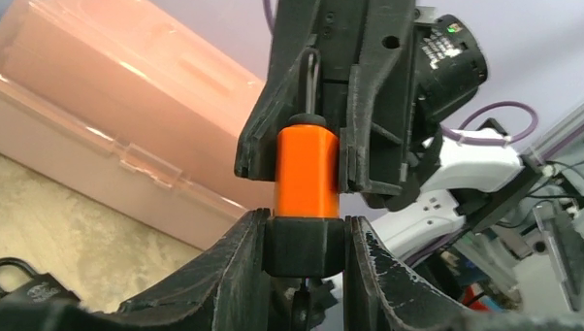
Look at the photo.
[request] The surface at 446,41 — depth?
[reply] The depth is 264mm.
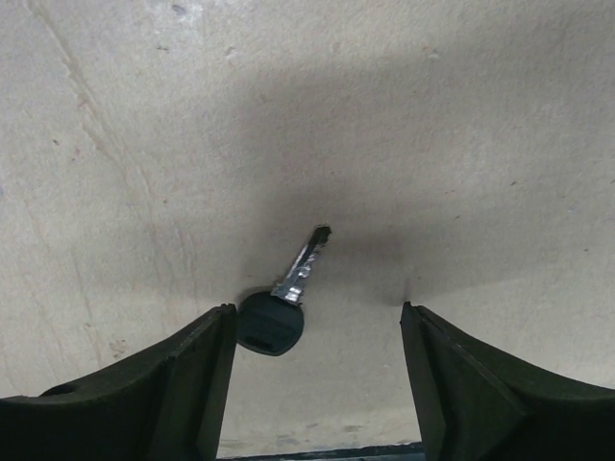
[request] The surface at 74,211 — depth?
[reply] The depth is 144mm.
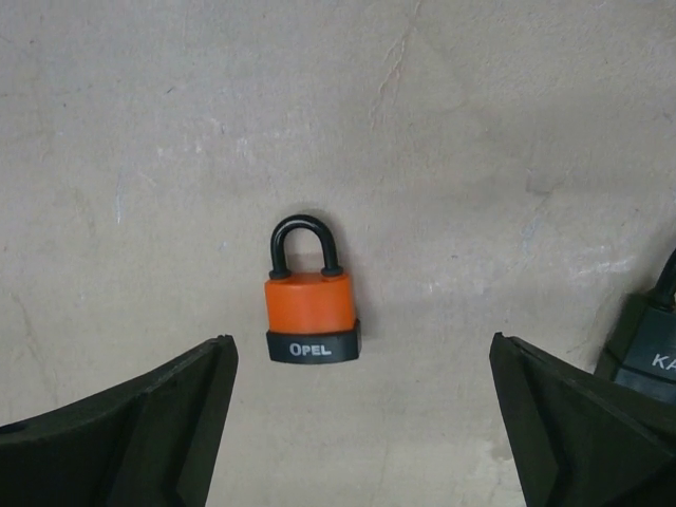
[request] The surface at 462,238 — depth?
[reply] The depth is 218mm.
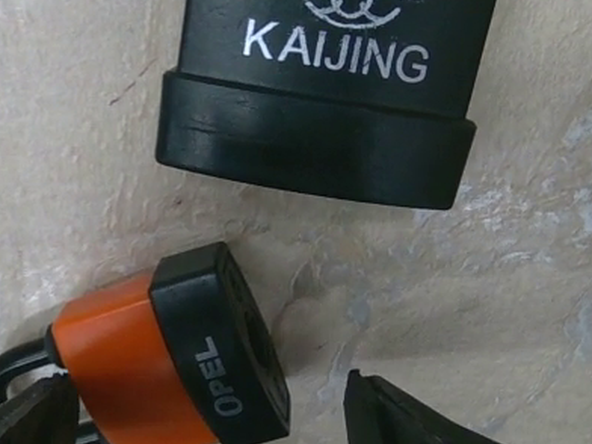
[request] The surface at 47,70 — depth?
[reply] The depth is 135mm.
